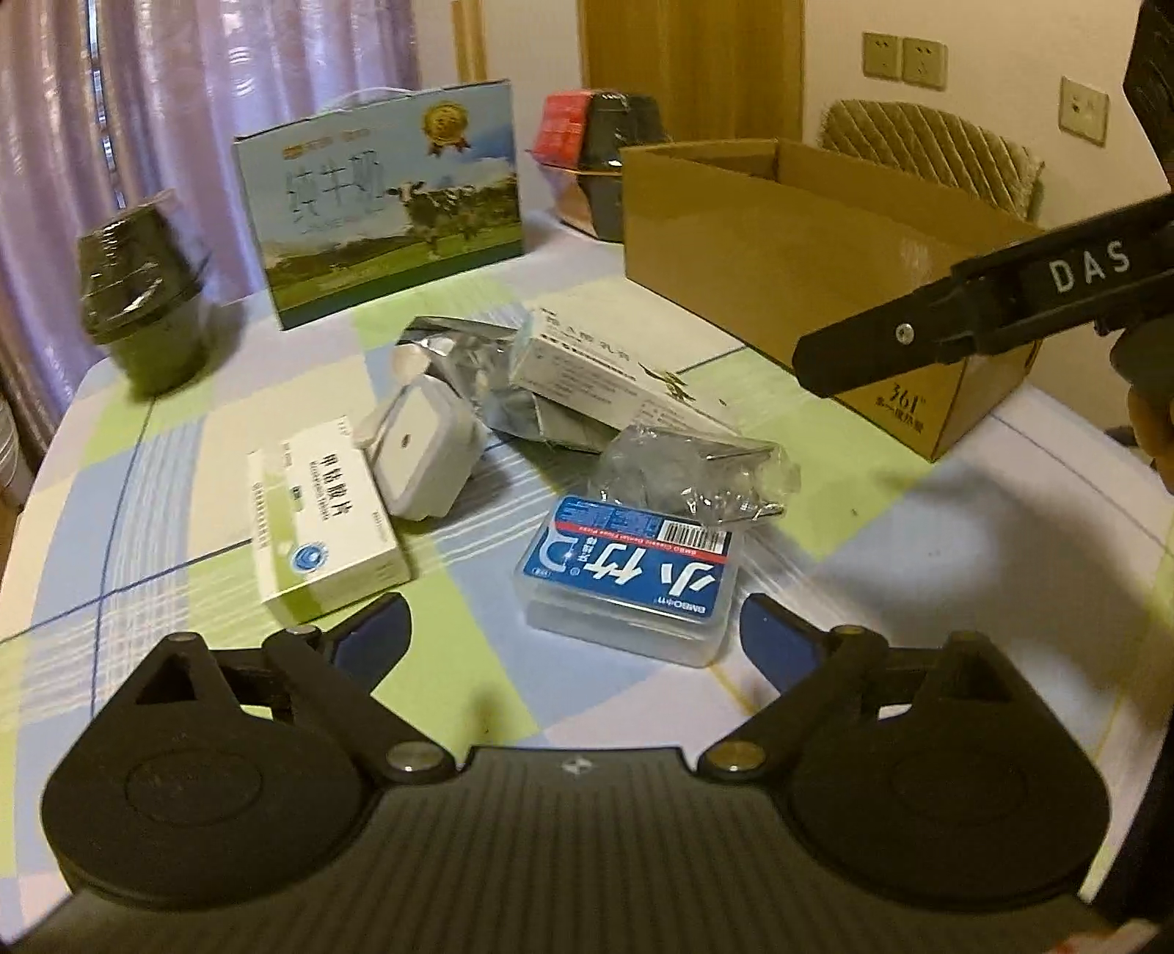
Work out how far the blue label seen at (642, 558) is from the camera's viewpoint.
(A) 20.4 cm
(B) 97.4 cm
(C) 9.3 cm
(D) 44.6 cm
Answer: A
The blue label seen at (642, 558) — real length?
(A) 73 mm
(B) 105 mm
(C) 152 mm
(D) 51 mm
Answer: A
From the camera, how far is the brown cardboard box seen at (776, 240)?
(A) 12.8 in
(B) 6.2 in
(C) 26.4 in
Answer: A
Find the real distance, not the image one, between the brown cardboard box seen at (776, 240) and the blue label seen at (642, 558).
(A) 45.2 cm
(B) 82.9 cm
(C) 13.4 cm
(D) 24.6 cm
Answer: D
